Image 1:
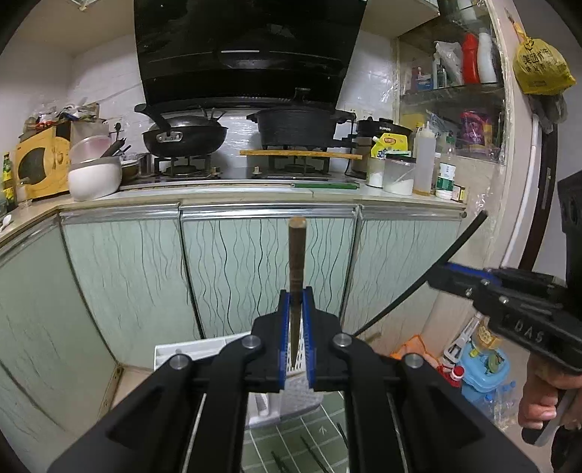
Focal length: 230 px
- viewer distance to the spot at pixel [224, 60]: 70 cm
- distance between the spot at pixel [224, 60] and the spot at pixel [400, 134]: 77 cm
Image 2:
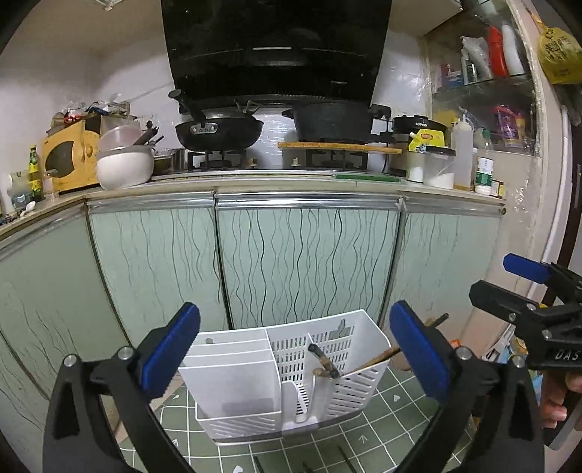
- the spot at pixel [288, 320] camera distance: 63 cm
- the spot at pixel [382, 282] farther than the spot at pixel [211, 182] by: 9 cm
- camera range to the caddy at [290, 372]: 30 cm
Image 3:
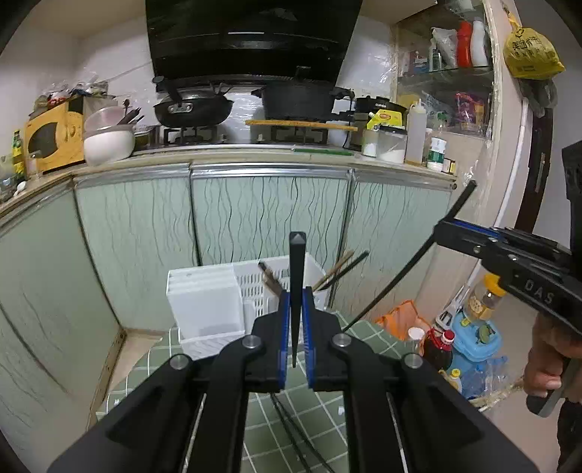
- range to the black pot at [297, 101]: 72 cm
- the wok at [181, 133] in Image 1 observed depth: 60 cm
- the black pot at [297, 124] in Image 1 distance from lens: 69 cm
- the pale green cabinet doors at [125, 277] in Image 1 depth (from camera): 54 cm
